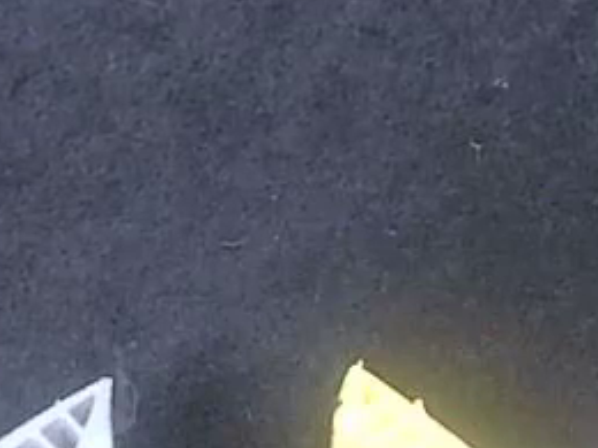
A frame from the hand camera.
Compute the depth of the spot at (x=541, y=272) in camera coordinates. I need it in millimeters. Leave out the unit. 160
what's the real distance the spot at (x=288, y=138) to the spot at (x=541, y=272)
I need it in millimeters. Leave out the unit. 44
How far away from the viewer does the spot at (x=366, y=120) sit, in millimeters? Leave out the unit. 151
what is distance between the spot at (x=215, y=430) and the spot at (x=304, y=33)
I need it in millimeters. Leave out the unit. 57
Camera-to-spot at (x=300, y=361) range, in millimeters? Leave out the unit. 150
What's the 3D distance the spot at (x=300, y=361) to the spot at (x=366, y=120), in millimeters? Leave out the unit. 36
